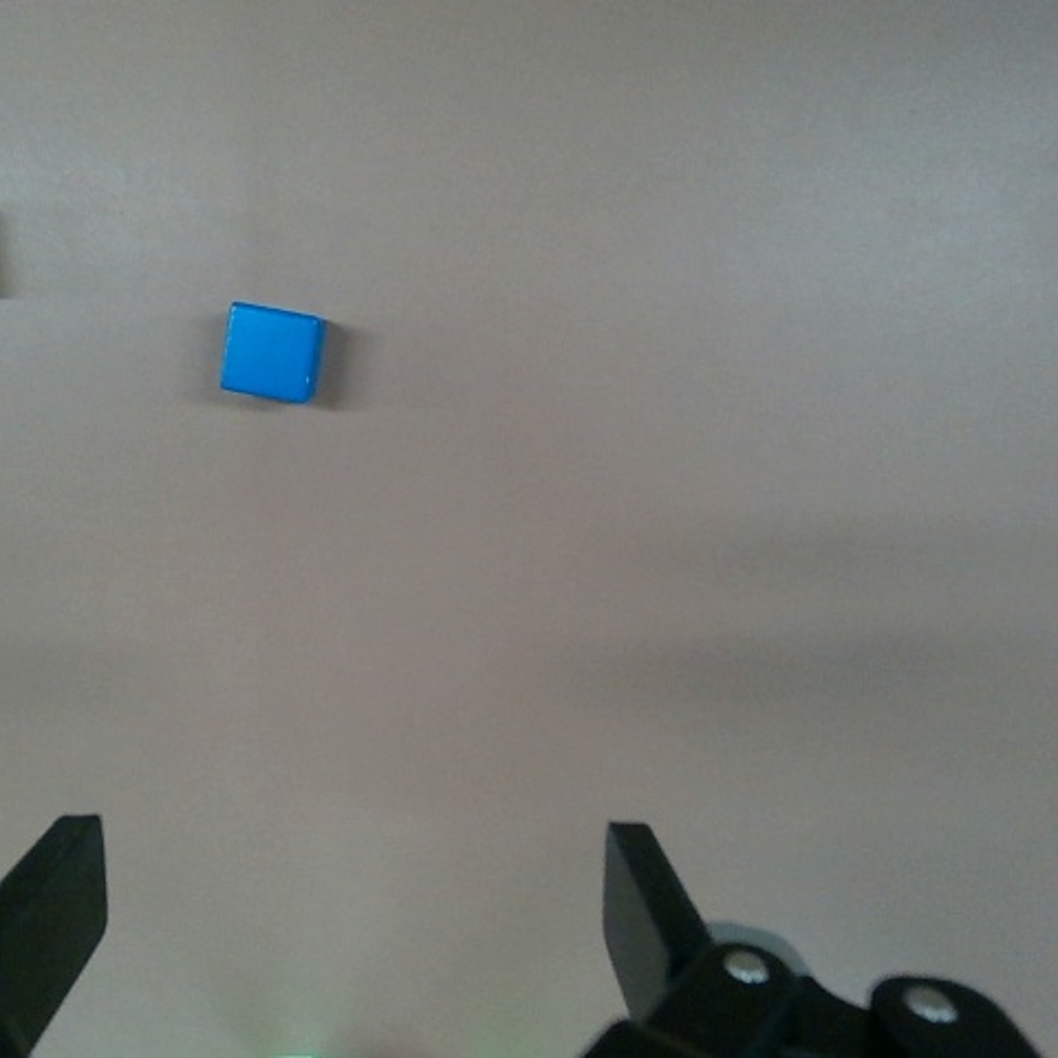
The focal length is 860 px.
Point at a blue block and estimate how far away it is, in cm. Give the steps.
Pixel: (274, 342)
Opposite edges: (227, 346), (318, 361)
Span in the image = √((318 - 227)² + (361 - 346)²) = 92 px
Actual span ≈ 5.1 cm
Depth = focal length × actual span / span in the image = 860 × 5.1 / 92 = 47.7 cm
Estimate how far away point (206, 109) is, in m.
0.492
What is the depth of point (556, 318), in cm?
51.5
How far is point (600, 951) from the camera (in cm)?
61.2
